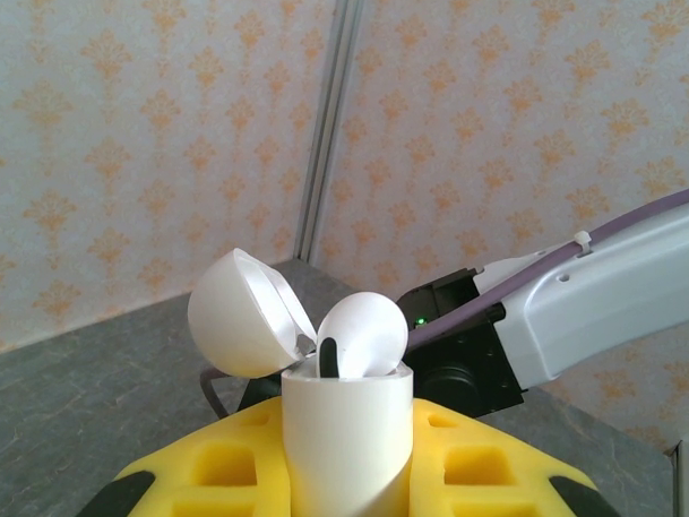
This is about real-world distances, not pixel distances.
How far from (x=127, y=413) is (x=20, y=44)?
40.4 centimetres

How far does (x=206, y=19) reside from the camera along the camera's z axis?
23.83 inches

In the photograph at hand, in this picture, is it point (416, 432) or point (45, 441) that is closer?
point (416, 432)

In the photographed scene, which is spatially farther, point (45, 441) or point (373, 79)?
point (373, 79)

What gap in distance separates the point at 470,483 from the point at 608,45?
0.704m

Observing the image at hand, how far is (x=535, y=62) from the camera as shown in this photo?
651mm

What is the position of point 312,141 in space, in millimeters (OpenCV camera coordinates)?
(-63, -230, 879)

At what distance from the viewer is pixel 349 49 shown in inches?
31.63

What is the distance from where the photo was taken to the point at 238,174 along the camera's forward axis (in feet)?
2.498

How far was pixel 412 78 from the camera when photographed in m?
0.765

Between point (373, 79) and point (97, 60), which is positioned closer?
point (97, 60)

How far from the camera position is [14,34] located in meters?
0.448

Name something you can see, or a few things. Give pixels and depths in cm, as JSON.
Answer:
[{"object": "white charging case", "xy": [347, 440], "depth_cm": 6.1}, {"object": "seated earbud", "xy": [363, 333], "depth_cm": 7.0}]

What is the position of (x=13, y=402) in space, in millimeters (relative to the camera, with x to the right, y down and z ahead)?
(-353, 153, 468)

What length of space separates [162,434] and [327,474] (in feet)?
1.573

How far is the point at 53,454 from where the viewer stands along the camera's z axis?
0.424 meters

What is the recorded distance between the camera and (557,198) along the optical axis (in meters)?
0.674

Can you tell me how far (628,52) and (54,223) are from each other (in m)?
0.774
